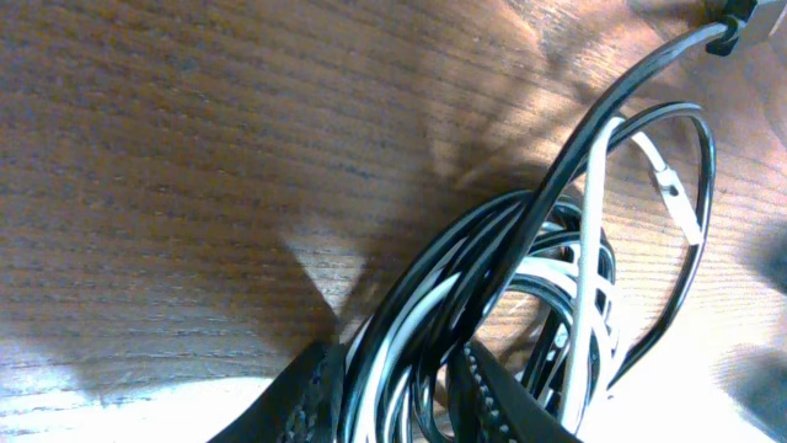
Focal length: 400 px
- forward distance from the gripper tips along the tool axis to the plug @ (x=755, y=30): 6.5 cm
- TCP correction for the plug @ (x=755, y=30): right 11.1 cm, up 7.2 cm
